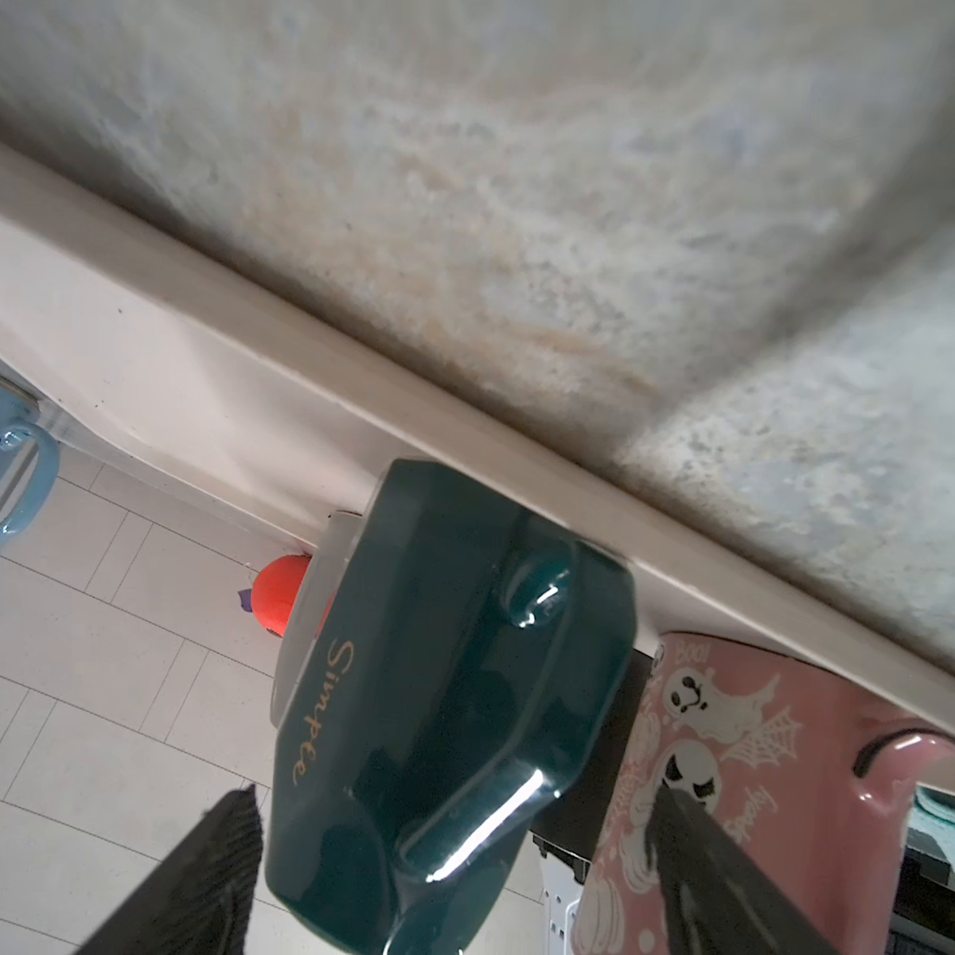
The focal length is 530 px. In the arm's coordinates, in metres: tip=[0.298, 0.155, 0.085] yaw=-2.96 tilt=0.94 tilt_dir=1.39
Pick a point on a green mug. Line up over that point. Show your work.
Green mug: at (442, 703)
Spot straight below the gripper: (572, 509)
Gap right in the image ~ -0.009 m
Gap up in the image ~ -0.026 m
Image right, in the arm's axes = (cos(yaw), sin(yaw)) = (cos(-2.96), sin(-2.96)) = (-0.984, -0.181)
Image up, in the arm's axes = (-sin(yaw), cos(yaw)) = (0.181, -0.984)
Move = gap right * image right + gap up * image up = -0.009 * (-0.984, -0.181) + (-0.026) * (0.181, -0.984) = (0.004, 0.027) m
Goal = tip + move = (0.298, 0.155) + (0.004, 0.027) = (0.302, 0.182) m
Length of the move = sqrt(0.004**2 + 0.027**2) = 0.027 m
Lined up already (within 0.02 m)? 0.027 >= 0.02, so no
